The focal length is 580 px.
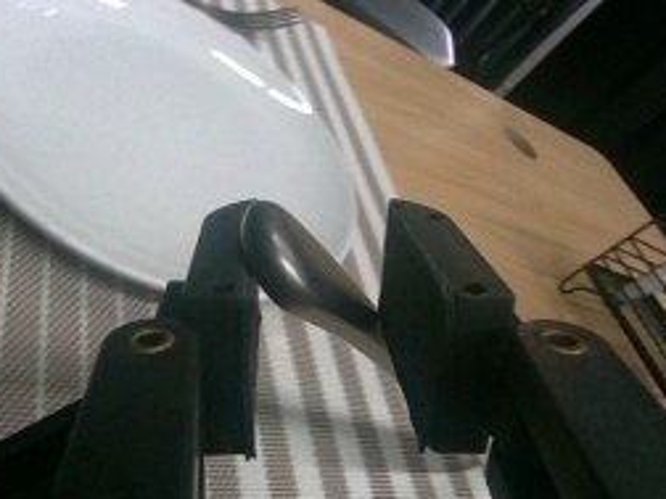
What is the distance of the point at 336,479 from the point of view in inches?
8.32

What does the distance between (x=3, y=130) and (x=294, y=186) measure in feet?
0.457

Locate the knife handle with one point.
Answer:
(305, 275)

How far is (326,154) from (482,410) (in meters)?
0.245

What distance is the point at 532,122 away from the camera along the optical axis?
2.274 ft

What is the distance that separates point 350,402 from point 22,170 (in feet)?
0.506

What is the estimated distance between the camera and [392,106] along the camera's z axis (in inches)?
18.27

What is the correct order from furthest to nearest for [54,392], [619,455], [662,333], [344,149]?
[662,333] > [344,149] > [54,392] > [619,455]

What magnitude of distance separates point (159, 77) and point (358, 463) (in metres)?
0.205

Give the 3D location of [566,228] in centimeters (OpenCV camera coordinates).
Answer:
(20.5, -1.9, 53.3)

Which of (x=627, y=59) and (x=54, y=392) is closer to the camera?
(x=54, y=392)

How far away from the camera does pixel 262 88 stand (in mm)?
323

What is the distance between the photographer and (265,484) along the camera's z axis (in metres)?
0.191

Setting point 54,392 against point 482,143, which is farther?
point 482,143

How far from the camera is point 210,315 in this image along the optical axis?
0.252 feet

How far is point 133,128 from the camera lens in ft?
0.823

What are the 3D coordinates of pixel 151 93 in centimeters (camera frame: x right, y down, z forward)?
(-8.9, -7.7, 27.3)

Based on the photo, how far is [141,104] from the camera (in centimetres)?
26.4
